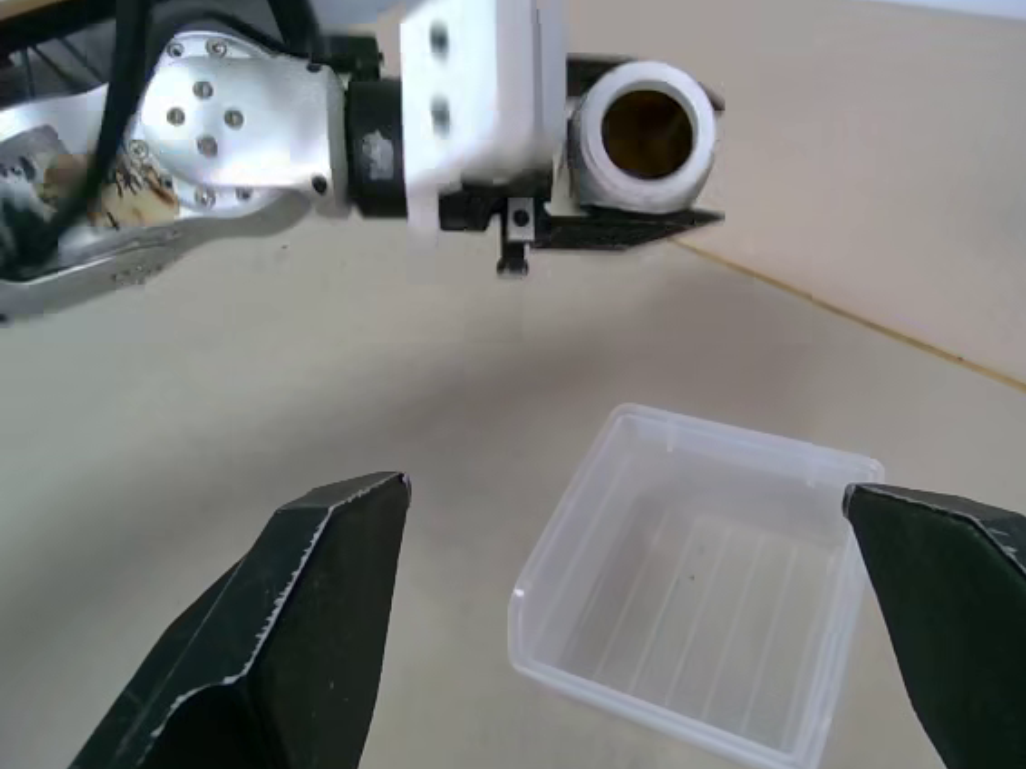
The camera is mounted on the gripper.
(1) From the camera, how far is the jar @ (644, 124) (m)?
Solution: 0.225 metres, roughly.
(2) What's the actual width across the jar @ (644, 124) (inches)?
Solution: My estimate is 1.8 inches.
